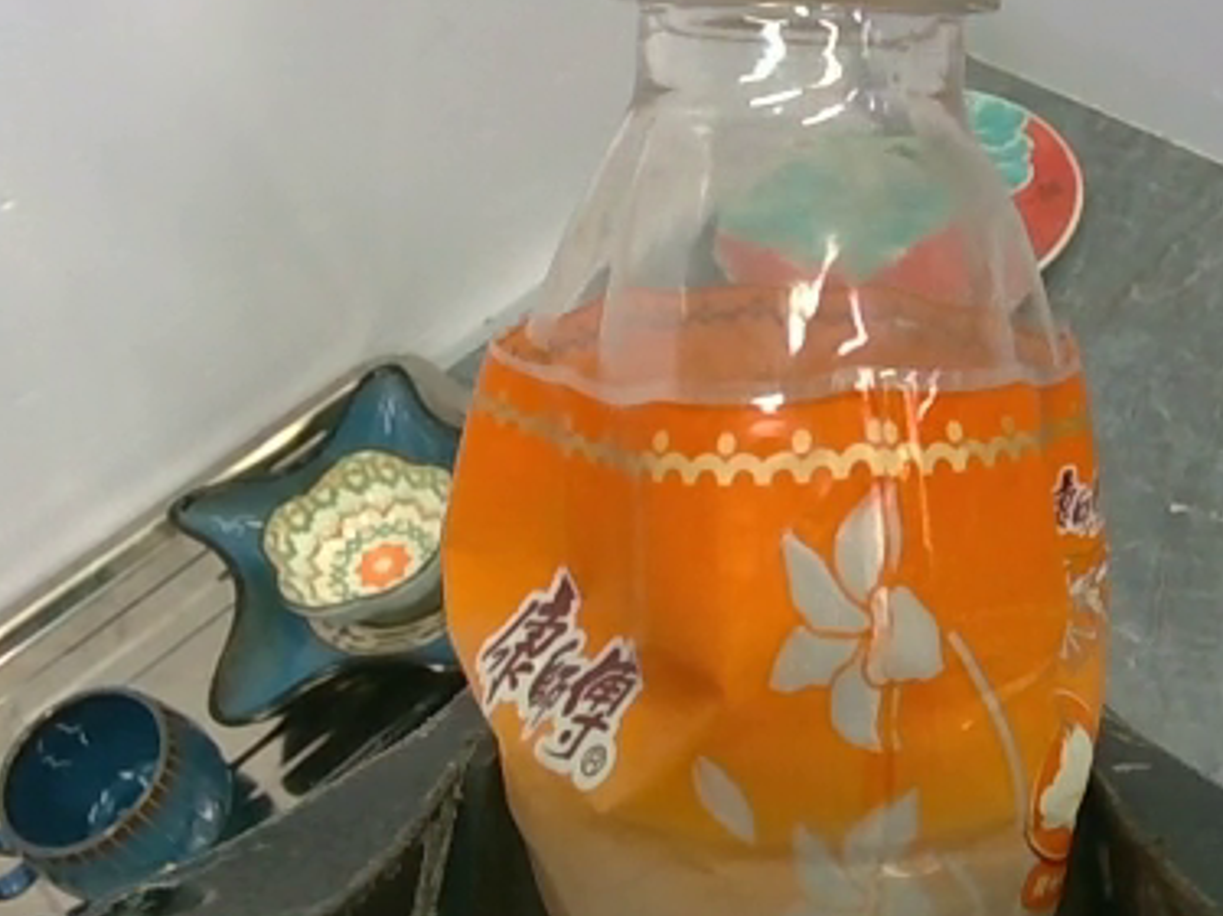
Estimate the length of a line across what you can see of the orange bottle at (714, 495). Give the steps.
Real span: about 5.1 cm
Endpoints: (454, 495), (1094, 495)
Span in pixels = 1094 - 454 = 640 px
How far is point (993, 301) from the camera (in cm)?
9.4
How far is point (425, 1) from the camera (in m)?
0.663
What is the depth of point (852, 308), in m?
0.087
